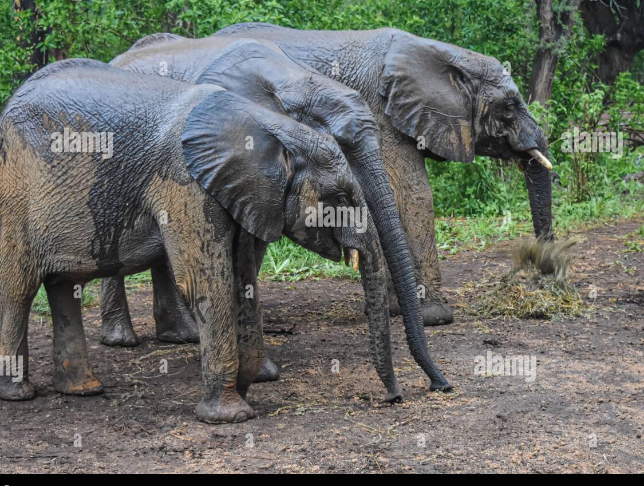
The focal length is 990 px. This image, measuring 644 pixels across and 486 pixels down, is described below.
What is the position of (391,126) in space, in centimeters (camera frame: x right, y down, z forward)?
(59, -100, 851)

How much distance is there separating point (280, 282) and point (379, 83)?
2.84 m

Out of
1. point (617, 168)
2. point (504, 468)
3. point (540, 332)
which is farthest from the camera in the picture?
point (617, 168)

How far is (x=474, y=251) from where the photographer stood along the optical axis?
11484 mm

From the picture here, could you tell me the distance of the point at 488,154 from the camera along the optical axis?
927 cm

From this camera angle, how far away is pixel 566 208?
42.9 feet

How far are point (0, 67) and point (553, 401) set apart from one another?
25.7ft

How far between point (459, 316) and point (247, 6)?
4424 mm

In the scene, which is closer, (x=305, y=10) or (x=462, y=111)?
(x=462, y=111)

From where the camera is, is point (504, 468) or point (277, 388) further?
point (277, 388)

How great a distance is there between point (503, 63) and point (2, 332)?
9.47 metres

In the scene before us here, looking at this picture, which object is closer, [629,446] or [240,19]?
[629,446]

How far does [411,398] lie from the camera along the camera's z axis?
6401 millimetres

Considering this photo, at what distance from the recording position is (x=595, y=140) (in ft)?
45.2

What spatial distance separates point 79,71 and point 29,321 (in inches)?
133

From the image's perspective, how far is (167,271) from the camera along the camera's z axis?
26.5ft

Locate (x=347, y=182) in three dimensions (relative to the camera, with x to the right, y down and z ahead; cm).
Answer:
(15, -35, 572)

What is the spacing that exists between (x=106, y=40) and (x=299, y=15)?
2.32m

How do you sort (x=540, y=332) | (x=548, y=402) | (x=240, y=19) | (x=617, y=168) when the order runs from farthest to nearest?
(x=617, y=168) > (x=240, y=19) > (x=540, y=332) > (x=548, y=402)

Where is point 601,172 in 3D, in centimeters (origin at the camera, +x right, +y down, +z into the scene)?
(397, -101, 1406)

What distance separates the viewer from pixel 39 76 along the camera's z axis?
6238mm

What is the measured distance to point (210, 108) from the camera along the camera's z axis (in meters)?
5.72

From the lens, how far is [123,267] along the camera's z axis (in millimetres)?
6111
